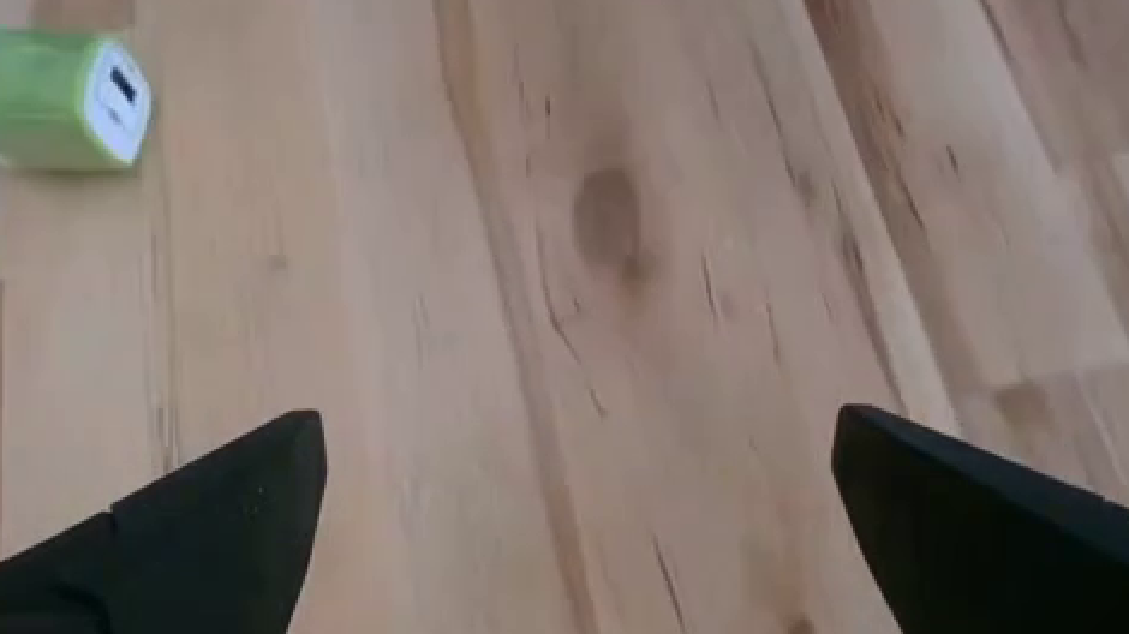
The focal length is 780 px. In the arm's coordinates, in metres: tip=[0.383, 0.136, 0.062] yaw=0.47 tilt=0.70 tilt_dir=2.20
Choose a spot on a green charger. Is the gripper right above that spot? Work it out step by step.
Green charger: at (44, 90)
Spot straight below the gripper: (612, 485)
Gap right in the picture ≈ -0.128 m
Gap up in the picture ≈ 0.088 m
Picture right, in the arm's axes = (cos(yaw), sin(yaw)) = (cos(0.47), sin(0.47)) = (0.892, 0.453)
Picture up, in the arm's axes = (-sin(yaw), cos(yaw)) = (-0.453, 0.892)
Move = gap right × picture right + gap up × picture up = -0.128 × (0.892, 0.453) + 0.088 × (-0.453, 0.892) = (-0.154, 0.021) m
Target = tip + move = (0.383, 0.136) + (-0.154, 0.021) = (0.229, 0.157) m
Distance to move = √((-0.154)² + 0.021²) = 0.155 m
Lined up (within 0.02 m)? 0.155 ≥ 0.02, so no
